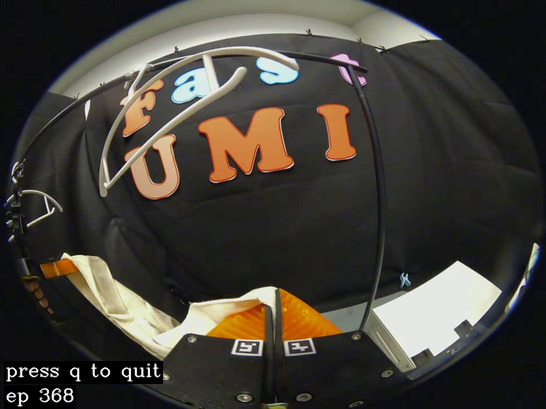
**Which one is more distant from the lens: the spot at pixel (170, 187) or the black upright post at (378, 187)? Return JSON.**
{"estimate": "spot at pixel (170, 187)"}

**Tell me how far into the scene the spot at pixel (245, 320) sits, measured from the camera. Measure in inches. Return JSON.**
{"estimate_in": 3.5}

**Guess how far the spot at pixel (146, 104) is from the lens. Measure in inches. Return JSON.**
{"estimate_in": 23.9}

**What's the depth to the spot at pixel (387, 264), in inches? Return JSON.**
{"estimate_in": 36.4}

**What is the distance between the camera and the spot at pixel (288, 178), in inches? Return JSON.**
{"estimate_in": 29.5}

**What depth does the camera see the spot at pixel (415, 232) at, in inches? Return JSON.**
{"estimate_in": 34.6}

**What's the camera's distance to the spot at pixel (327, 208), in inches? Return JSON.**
{"estimate_in": 31.2}

